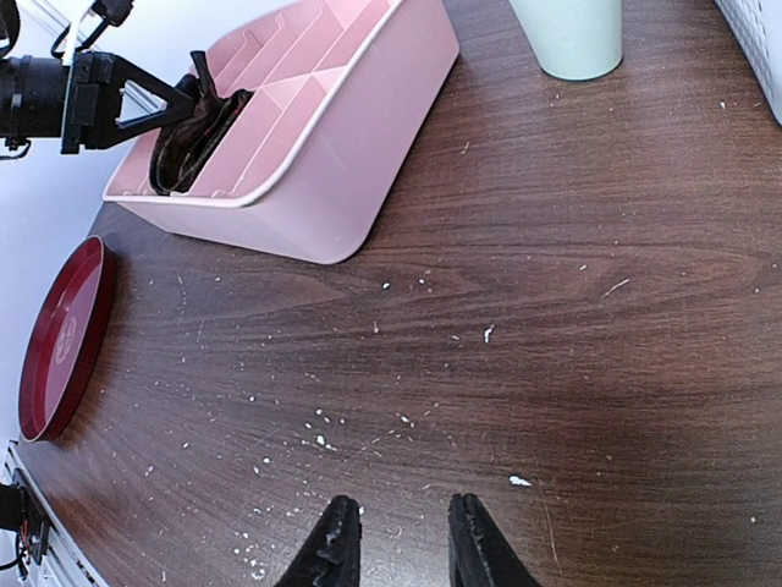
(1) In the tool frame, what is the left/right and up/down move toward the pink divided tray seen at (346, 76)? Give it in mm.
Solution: 27 millimeters to the left / 111 millimeters up
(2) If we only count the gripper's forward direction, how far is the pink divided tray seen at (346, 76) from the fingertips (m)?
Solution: 0.157 meters
